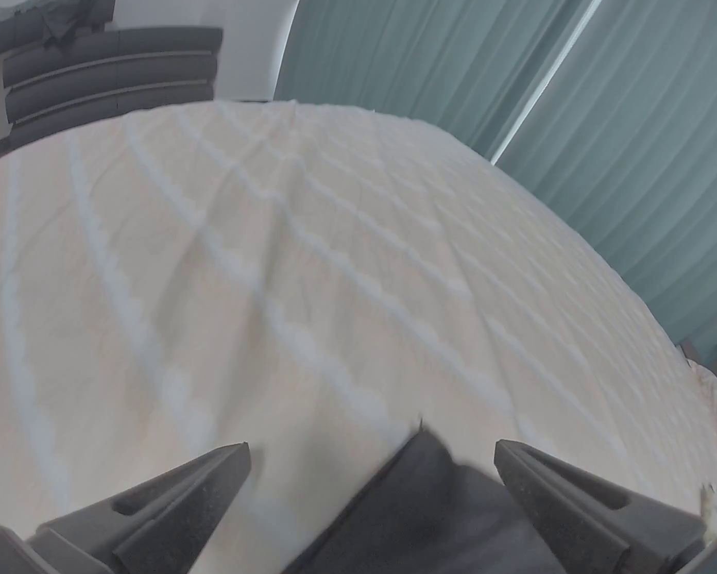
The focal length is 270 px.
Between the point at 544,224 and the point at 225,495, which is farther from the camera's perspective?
the point at 544,224

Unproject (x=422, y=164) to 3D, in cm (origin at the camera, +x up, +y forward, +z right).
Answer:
(24.6, 50.6, 12.5)

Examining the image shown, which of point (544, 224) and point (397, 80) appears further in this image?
point (397, 80)

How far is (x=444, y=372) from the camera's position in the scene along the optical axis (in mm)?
177

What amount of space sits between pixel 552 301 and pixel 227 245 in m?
0.40

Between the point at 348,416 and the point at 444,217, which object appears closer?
the point at 348,416

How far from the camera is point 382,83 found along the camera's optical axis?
132.6 centimetres

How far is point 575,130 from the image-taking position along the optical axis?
2.880ft

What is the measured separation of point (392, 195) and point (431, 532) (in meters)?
0.35

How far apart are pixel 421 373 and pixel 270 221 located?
0.560ft

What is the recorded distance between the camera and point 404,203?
0.34 metres

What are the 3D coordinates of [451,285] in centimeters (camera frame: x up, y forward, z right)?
(0.2, 25.1, 9.0)

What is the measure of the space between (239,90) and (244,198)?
2234mm

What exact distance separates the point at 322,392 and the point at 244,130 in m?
0.38

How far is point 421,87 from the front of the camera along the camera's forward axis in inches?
47.76

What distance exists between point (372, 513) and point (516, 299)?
275mm

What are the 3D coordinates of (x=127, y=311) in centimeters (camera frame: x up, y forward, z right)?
(-1.1, 12.9, -13.6)

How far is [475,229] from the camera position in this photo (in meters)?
0.37

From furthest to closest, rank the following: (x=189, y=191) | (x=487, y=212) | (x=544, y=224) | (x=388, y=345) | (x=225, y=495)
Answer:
(x=544, y=224) → (x=487, y=212) → (x=189, y=191) → (x=388, y=345) → (x=225, y=495)

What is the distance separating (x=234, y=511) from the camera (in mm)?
86

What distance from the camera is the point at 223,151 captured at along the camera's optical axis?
0.29m

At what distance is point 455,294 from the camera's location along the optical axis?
0.24 meters

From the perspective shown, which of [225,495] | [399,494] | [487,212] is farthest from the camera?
[487,212]
